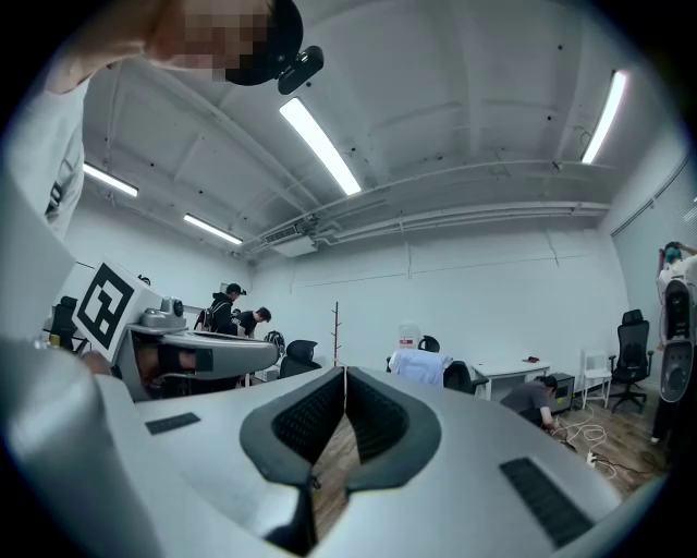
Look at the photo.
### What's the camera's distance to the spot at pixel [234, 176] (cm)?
206.9

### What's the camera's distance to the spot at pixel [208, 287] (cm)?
330.3

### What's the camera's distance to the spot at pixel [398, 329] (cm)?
235.9

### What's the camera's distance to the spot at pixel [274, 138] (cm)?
167.9

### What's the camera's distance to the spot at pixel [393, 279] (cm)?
260.3

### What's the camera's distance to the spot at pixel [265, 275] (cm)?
420.9

